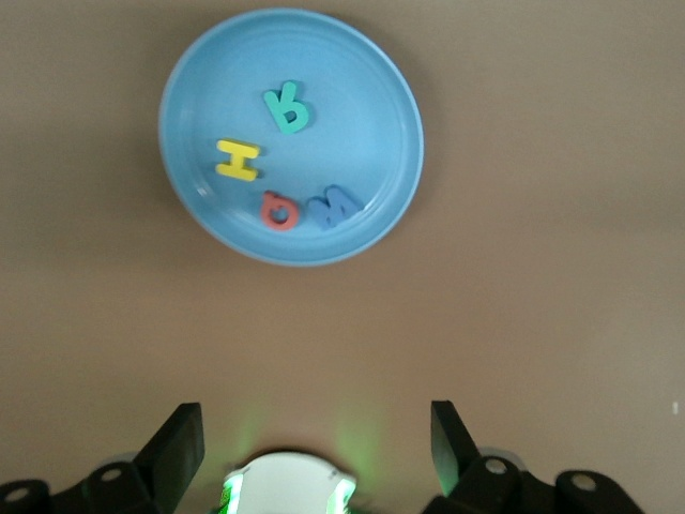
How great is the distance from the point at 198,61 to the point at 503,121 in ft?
0.738

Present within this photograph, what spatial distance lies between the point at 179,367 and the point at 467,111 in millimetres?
411

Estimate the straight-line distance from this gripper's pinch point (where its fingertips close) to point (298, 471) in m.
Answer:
0.460

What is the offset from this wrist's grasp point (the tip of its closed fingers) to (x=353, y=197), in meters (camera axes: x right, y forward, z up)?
(0.018, 0.186, 0.111)

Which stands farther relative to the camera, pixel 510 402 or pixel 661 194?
pixel 510 402

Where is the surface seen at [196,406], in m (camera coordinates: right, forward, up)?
(-0.052, 0.143, -0.051)

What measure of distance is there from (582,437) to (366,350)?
0.322 metres

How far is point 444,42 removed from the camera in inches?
11.19

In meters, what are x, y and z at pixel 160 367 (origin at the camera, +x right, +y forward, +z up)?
(-0.218, 0.485, -0.129)

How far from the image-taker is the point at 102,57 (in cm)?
29.7

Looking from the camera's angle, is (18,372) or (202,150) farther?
(18,372)

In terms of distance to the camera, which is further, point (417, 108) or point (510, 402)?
point (510, 402)

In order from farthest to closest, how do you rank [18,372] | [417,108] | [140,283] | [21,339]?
[18,372] → [21,339] → [140,283] → [417,108]

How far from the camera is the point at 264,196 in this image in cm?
34.7

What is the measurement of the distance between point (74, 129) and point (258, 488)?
1.584 ft

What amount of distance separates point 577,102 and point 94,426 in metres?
0.666

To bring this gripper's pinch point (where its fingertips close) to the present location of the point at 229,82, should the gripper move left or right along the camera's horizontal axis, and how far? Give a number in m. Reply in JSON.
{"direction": "left", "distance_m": 0.073}

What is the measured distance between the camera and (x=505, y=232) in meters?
0.368

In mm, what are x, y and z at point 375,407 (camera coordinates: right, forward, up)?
(37, 511, -184)

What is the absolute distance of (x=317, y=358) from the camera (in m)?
0.466

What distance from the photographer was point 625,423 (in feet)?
1.681

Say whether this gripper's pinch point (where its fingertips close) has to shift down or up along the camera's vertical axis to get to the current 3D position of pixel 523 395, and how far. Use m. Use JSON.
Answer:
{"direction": "down", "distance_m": 0.103}

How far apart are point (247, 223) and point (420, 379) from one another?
270 millimetres

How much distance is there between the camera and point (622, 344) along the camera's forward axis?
17.24 inches

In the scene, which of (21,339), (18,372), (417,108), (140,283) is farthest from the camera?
(18,372)

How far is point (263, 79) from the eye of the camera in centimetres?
29.9

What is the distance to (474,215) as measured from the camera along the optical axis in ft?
1.179
